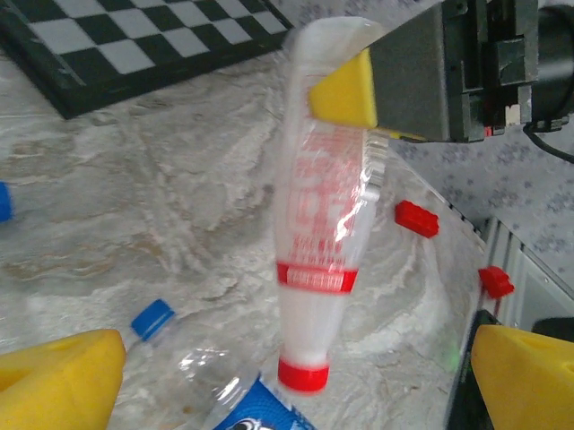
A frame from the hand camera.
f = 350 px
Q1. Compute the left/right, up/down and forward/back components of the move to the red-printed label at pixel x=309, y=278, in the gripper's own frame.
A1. Right 0.8 centimeters, down 3.9 centimeters, forward 8.6 centimeters.

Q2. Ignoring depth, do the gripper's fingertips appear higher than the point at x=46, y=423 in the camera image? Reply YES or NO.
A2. YES.

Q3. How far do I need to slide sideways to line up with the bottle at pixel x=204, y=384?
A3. Left 7.6 centimeters.

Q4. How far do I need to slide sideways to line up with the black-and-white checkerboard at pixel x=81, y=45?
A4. Left 21.2 centimeters.

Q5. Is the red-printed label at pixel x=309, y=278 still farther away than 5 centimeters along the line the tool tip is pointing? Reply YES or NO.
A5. YES.

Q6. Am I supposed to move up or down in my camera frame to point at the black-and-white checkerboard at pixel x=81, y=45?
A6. Up.

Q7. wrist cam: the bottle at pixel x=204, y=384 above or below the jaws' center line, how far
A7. Down 18.2 centimeters.

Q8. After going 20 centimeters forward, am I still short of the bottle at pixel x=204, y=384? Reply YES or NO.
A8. NO.

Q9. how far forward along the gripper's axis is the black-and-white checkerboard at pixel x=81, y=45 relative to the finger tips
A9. ~31.0 centimeters.

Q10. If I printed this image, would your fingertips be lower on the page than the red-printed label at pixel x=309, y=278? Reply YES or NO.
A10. YES.

